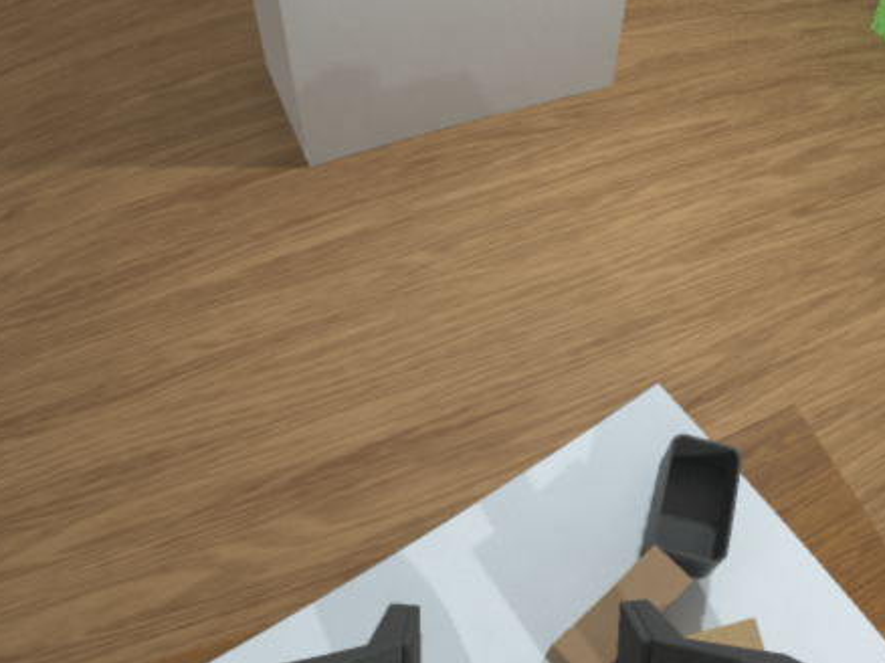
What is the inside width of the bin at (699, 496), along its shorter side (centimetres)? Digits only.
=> 4.9
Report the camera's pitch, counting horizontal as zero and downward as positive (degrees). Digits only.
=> 55
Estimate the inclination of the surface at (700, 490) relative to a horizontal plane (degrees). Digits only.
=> 0
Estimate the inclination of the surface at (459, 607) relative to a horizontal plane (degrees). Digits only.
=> 0
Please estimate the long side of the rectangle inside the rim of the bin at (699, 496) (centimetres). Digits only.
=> 8.6
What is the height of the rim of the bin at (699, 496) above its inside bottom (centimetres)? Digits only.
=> 3.5
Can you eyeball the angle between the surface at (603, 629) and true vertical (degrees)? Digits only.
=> 90
